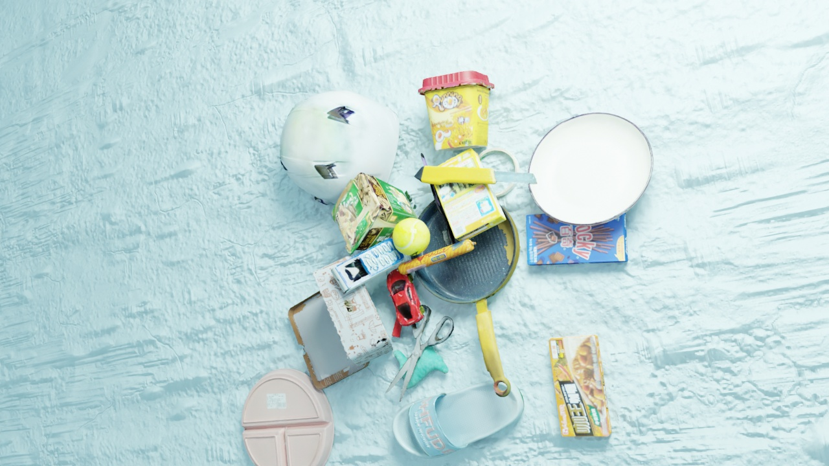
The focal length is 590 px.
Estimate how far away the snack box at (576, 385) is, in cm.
93.6
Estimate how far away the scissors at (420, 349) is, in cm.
105.0
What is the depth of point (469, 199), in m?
0.99
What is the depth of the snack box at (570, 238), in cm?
96.0
